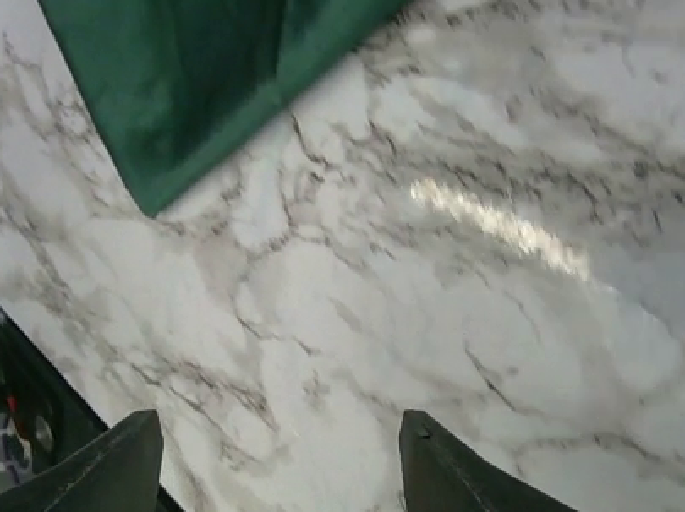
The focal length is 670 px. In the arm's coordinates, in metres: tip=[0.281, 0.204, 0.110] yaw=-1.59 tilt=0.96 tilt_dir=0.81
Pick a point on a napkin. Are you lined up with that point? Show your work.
Napkin: at (202, 31)
Going straight down, the gripper lands at: (505, 339)
Error right in the picture ≈ -0.141 m
Error up in the picture ≈ 0.106 m
Picture right, in the arm's axes = (cos(yaw), sin(yaw)) = (cos(-1.59), sin(-1.59)) = (-0.019, -1.000)
Picture up, in the arm's axes = (-sin(yaw), cos(yaw)) = (1.000, -0.019)
Move = error right × picture right + error up × picture up = -0.141 × (-0.019, -1.000) + 0.106 × (1.000, -0.019) = (0.109, 0.139) m
Target = tip + move = (0.281, 0.204) + (0.109, 0.139) = (0.390, 0.343) m
Length of the move = √(0.109² + 0.139²) = 0.177 m
Lined up (within 0.02 m)? 0.177 ≥ 0.02, so no
